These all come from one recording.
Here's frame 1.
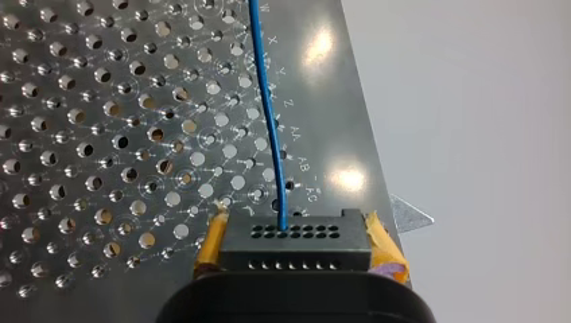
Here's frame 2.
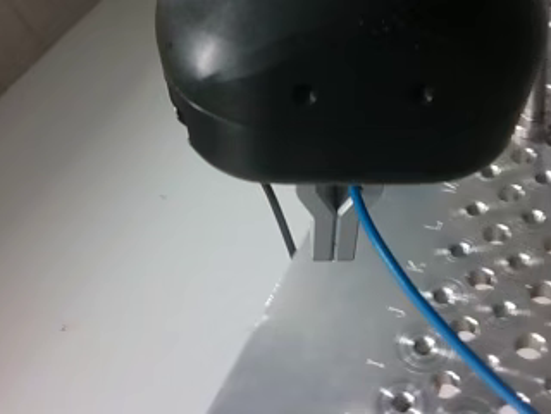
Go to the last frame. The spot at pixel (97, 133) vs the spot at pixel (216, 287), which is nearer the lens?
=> the spot at pixel (216, 287)
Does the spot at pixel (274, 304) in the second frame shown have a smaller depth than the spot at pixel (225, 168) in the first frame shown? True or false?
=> true
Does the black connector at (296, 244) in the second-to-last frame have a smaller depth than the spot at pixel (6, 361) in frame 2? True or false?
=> true
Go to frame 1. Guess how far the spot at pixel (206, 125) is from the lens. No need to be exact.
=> 25 cm
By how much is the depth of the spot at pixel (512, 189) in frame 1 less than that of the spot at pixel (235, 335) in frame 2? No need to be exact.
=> 73 cm
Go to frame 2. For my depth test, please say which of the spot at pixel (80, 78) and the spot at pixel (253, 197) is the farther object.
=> the spot at pixel (80, 78)
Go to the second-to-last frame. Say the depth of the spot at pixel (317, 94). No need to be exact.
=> 26 cm
